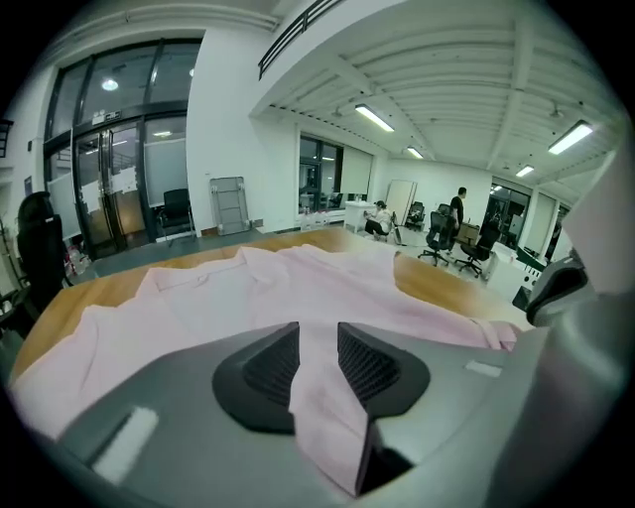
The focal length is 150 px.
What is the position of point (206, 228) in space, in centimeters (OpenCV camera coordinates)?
(-217.3, -45.4, 259.0)

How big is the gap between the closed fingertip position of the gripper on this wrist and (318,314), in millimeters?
80

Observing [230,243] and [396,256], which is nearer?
[396,256]

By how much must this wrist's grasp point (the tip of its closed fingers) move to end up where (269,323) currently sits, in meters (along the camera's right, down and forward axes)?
(-0.066, 0.037, 0.061)

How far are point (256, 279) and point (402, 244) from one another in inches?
156.32

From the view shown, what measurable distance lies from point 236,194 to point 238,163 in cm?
65.0

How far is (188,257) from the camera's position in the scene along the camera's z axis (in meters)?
0.316

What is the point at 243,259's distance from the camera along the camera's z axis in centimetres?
30.6

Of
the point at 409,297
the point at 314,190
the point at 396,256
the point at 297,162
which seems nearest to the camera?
the point at 409,297

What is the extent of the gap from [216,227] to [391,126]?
13.388ft

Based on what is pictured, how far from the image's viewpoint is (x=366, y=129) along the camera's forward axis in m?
3.356

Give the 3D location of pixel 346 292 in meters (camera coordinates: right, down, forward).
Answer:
(0.047, 0.063, 0.223)

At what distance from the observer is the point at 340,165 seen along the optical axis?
4449 mm

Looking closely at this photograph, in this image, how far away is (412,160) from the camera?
4719 mm

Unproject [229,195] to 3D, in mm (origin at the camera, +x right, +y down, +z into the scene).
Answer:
(-1686, -1089, 2603)

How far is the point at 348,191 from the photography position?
505.8 centimetres

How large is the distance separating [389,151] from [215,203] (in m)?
6.219

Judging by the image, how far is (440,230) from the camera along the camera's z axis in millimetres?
2384

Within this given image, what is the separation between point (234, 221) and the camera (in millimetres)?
2786

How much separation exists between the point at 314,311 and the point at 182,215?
10.864 ft

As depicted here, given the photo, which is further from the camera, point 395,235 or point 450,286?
point 395,235

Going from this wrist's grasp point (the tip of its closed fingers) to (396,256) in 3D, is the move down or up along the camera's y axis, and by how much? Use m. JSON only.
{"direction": "up", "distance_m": 0.040}

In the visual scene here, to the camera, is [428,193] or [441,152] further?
[428,193]

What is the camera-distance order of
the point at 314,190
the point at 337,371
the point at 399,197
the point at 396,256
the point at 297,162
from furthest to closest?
the point at 399,197
the point at 314,190
the point at 297,162
the point at 396,256
the point at 337,371

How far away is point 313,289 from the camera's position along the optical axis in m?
0.231

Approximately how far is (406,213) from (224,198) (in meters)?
5.967

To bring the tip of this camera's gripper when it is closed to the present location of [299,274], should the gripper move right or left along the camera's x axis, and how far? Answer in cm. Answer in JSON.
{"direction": "left", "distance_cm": 3.8}
